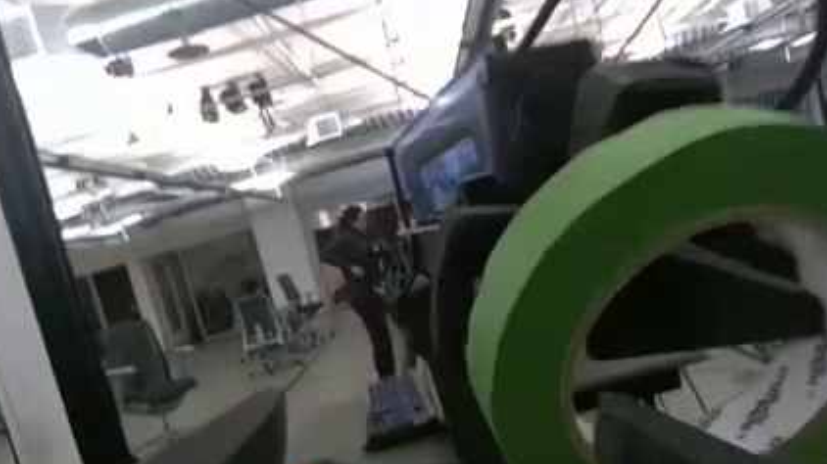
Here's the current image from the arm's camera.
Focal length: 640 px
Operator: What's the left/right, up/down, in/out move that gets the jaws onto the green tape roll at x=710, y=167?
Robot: 5.8 cm to the right, then 3.7 cm up, then 3.9 cm forward
